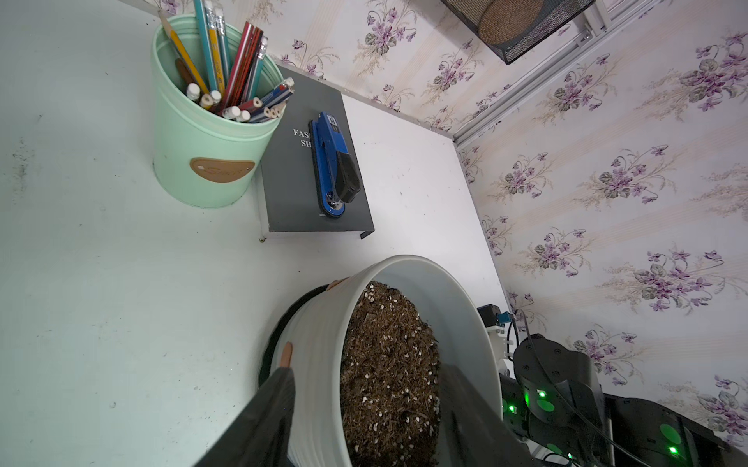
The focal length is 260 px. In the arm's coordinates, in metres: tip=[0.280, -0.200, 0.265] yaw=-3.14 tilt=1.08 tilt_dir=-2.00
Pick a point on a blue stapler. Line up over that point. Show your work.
Blue stapler: pixel (336, 171)
Spot straight below the gripper: (220, 372)
Error right in the picture ≈ 0.077 m
Error up in the picture ≈ 0.234 m
Picture right, in the arm's axes = (cos(yaw), sin(yaw)) = (cos(-3.14), sin(-3.14)) = (-1.000, -0.002)
Picture up, in the arm's axes = (-sin(yaw), cos(yaw)) = (0.002, -1.000)
Move = error right × picture right + error up × picture up = 0.077 × (-1.000, -0.002) + 0.234 × (0.002, -1.000) = (-0.077, -0.234) m
New position = tip + move = (0.280, -0.200) + (-0.077, -0.234) = (0.203, -0.434) m
Length of the move = √((-0.077)² + (-0.234)²) = 0.246 m
Already lined up (within 0.02 m)? 0.246 ≥ 0.02, so no
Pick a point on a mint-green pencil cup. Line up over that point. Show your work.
Mint-green pencil cup: pixel (209, 150)
Spot straight below the gripper: (220, 372)
Error right in the picture ≈ -0.069 m
Error up in the picture ≈ 0.167 m
Picture right, in the arm's axes = (cos(yaw), sin(yaw)) = (cos(-3.14), sin(-3.14)) = (-1.000, -0.002)
Picture up, in the arm's axes = (-sin(yaw), cos(yaw)) = (0.002, -1.000)
Move = error right × picture right + error up × picture up = -0.069 × (-1.000, -0.002) + 0.167 × (0.002, -1.000) = (0.069, -0.167) m
New position = tip + move = (0.280, -0.200) + (0.069, -0.167) = (0.349, -0.367) m
Length of the move = √(0.069² + (-0.167)²) = 0.181 m
Already lined up (within 0.02 m)? 0.181 ≥ 0.02, so no
